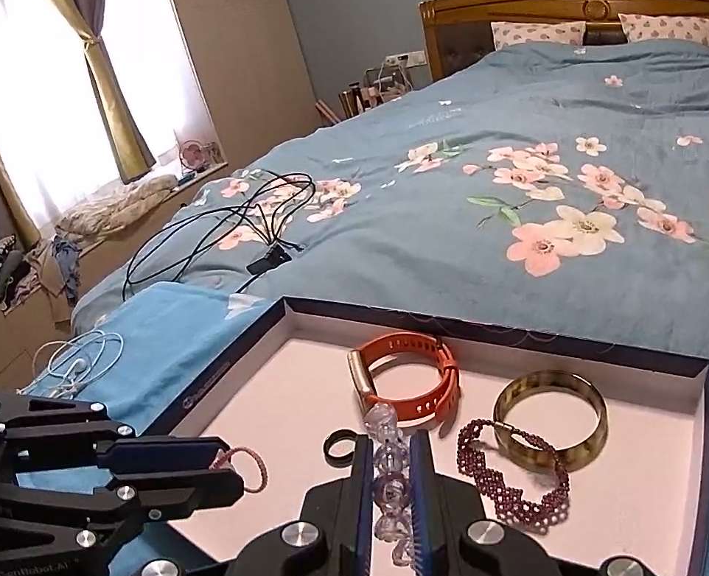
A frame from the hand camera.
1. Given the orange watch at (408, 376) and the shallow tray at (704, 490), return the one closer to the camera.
shallow tray
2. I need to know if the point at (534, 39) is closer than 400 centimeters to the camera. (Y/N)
Y
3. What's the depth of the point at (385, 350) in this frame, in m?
0.291
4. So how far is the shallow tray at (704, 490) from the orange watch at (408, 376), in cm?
18.6
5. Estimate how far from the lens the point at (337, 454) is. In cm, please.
23.8
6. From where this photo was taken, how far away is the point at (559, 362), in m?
0.233
